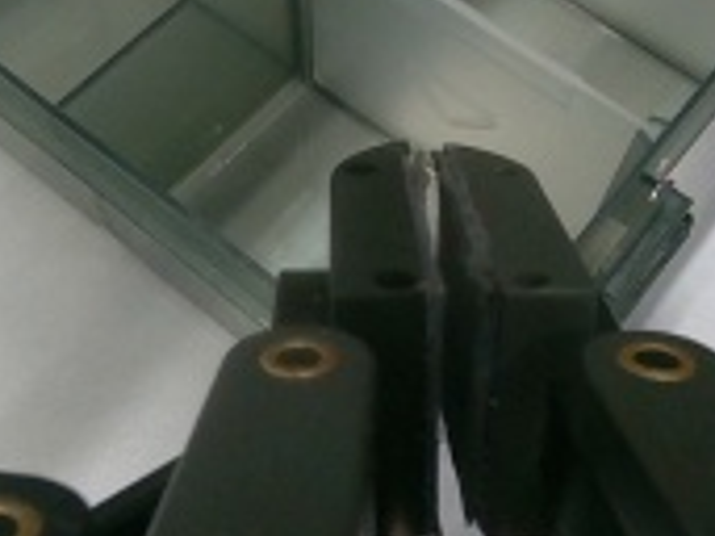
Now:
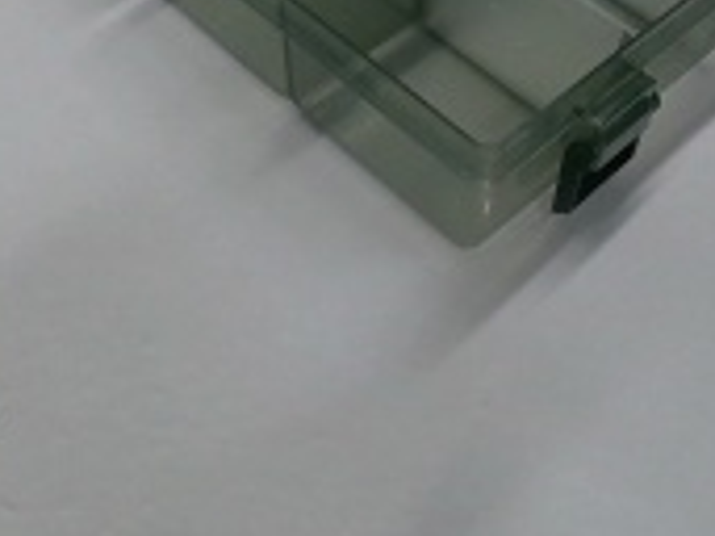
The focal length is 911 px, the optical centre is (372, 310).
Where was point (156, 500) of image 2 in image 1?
out of view
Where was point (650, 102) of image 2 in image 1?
[684, 227]
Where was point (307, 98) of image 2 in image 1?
[139, 238]
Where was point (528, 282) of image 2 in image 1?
hidden
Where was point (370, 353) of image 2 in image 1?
out of view
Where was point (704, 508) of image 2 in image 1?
out of view
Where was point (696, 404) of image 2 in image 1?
out of view
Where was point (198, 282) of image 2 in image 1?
out of view
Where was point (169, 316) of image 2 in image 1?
out of view
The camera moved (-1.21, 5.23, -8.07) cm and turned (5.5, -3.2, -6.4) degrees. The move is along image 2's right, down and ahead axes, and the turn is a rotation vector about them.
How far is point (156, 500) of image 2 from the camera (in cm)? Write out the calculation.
In image 1: out of view, so can't triangulate
Estimated depth: about 18.9 cm
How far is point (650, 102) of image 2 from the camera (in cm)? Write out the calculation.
In image 1: (684, 227)
Lens distortion: small
Corrected for the turn = (684, 227) rotated by (-5.5, 3.2, 6.4) degrees = (744, 352)
Shift in y = 352 - 102 = 250 px
Pixels from centre = 352 - 310 = 42 px
Depth = (focal length * move down - pixels from centre * move ahead) / shift = (911 * 5.23 - 42 * (-8.07)) / 250 = (4764.53 - (-338.94)) / 250 = 5103.47 / 250 = 20.4 cm
